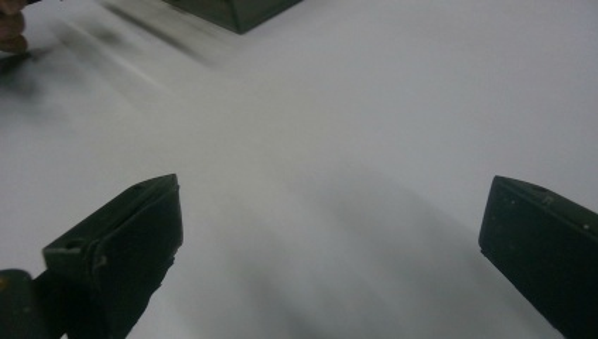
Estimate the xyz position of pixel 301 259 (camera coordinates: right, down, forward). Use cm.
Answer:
(0.1, 4.4, 15.0)

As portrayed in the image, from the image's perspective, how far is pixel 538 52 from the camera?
0.754 ft

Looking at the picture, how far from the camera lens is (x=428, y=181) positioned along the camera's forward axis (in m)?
0.170

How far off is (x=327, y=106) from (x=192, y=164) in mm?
101

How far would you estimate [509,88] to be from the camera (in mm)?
209

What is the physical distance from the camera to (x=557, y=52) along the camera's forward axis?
0.226 meters

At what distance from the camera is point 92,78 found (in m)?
0.282

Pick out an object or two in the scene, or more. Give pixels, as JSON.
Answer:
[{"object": "box", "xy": [233, 13]}]

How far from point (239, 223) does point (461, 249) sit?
0.112 meters

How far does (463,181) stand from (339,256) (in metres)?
0.081

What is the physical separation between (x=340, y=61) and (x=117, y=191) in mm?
190

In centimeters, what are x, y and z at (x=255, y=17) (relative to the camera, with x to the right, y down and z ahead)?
(-4.2, -14.9, 30.1)

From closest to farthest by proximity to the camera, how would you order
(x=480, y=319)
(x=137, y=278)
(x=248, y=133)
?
(x=137, y=278) → (x=480, y=319) → (x=248, y=133)

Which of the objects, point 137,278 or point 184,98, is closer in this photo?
point 137,278

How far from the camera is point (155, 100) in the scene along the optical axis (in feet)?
0.812

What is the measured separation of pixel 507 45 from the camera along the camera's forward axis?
0.239 meters

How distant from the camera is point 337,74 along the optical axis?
24.2 centimetres

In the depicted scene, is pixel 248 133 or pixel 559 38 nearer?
pixel 248 133
